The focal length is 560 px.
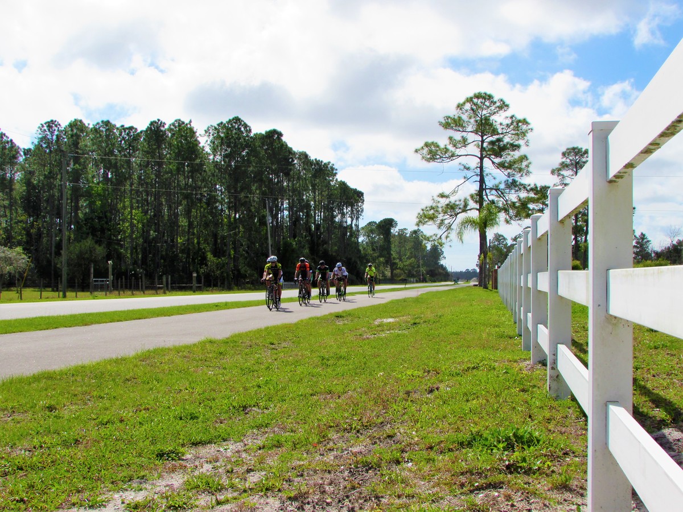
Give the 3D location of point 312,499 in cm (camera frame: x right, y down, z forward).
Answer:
(-17, 137, 314)

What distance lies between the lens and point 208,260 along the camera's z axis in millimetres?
61250

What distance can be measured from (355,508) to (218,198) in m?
63.2

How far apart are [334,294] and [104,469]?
27429mm

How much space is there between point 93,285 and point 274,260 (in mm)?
29416

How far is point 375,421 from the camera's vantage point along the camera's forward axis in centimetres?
457

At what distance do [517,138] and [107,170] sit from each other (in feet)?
151

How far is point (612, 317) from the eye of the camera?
90.5 inches

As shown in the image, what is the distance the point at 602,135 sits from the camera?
2383mm

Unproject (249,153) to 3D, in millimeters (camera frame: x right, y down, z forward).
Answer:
(-10134, -11194, 61062)

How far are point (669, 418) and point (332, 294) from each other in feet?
91.8

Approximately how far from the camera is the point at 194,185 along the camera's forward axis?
6328 cm

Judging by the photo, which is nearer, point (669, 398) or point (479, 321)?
point (669, 398)

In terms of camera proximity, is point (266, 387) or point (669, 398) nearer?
point (669, 398)

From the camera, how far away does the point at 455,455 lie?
3590 millimetres

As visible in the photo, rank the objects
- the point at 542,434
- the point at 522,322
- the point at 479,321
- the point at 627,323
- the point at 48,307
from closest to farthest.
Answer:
the point at 627,323 < the point at 542,434 < the point at 522,322 < the point at 479,321 < the point at 48,307

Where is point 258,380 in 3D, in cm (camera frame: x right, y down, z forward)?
(-96, 144, 644)

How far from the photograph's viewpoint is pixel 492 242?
44375 millimetres

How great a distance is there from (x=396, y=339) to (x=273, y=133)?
190 feet

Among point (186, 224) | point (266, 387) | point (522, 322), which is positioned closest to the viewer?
point (266, 387)

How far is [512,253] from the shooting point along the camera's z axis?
10.6m

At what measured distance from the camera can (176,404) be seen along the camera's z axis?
17.5ft

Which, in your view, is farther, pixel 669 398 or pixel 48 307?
pixel 48 307
